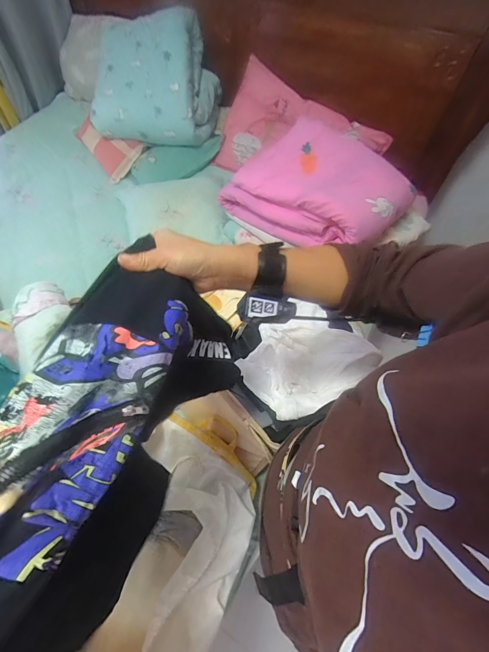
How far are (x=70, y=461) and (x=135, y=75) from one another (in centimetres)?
134.5

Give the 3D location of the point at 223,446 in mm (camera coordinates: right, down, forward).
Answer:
(-50, 286, 741)

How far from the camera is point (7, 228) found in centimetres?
116.8

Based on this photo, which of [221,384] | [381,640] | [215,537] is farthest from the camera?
[215,537]

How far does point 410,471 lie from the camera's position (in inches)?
9.14

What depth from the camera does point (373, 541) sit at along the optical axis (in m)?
0.212

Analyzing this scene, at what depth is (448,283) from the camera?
306 mm

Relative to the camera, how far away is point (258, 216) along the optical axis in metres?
0.906

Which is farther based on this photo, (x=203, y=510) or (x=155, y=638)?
(x=203, y=510)

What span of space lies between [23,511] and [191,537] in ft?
1.941

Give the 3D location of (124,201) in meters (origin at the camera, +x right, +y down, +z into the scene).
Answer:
(-0.456, -0.471, 1.190)

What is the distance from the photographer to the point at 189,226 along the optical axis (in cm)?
103.0

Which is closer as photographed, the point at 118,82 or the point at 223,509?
the point at 223,509

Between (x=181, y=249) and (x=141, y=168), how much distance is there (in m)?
1.085

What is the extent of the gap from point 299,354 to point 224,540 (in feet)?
1.418

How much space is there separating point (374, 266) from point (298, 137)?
2.302 feet

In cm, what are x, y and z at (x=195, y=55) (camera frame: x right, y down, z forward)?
(-18.1, -100.8, 116.9)

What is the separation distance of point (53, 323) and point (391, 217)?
2.849 ft

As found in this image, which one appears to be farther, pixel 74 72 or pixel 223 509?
pixel 74 72

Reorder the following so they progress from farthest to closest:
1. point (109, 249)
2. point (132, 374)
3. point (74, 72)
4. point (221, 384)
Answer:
point (74, 72) > point (109, 249) > point (221, 384) > point (132, 374)

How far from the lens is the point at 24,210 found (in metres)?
1.221

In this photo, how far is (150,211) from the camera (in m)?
1.082

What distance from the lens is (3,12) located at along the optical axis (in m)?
1.185
